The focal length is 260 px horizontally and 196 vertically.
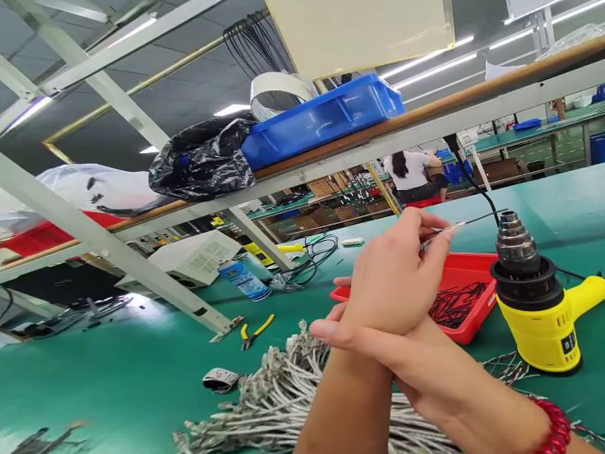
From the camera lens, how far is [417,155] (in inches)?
99.88

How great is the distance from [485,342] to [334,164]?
0.45 m

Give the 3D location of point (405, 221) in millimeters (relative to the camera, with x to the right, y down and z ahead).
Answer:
(70, -6, 173)

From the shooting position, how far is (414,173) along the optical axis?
2.50 meters

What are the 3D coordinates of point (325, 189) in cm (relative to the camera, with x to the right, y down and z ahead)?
(33.7, -69.9, 386.1)

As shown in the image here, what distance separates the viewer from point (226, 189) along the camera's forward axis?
1.404 ft

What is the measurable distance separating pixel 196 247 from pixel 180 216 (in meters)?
1.02

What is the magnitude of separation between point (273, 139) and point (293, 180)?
0.09 m

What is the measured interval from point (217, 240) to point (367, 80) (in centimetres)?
154.8

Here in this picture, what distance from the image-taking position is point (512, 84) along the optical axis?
0.25m

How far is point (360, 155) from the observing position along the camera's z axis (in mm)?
394

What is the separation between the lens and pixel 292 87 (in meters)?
0.39

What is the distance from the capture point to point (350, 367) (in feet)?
0.51

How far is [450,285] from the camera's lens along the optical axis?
50.2 cm

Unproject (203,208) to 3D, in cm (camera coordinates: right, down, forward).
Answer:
(-17.4, -4.4, 61.3)

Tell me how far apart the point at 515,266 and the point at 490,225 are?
4.532 feet

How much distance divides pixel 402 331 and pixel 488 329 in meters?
0.32

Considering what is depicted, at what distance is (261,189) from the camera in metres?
0.52
